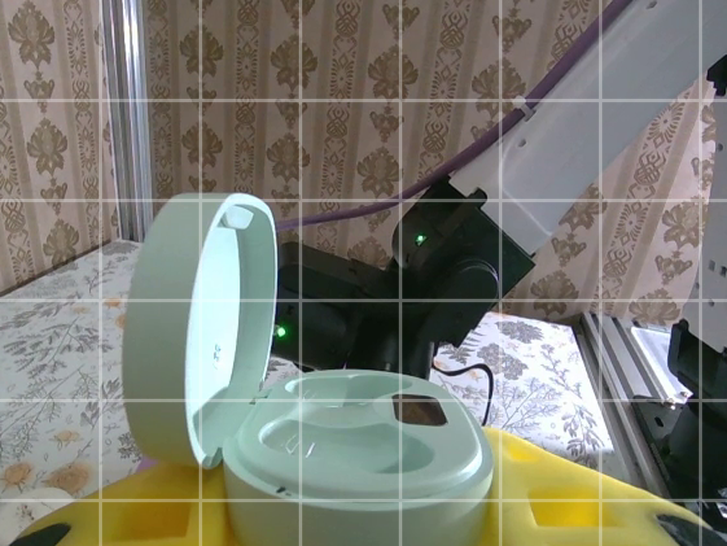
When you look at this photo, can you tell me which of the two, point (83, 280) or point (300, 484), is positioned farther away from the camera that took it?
Point (83, 280)
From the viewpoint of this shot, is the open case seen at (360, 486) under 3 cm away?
No
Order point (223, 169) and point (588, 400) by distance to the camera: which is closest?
Point (588, 400)
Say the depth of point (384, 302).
30.2 cm
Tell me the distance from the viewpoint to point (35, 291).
62.2 cm
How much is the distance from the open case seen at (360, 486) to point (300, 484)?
0.8 cm
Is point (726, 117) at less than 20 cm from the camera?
No
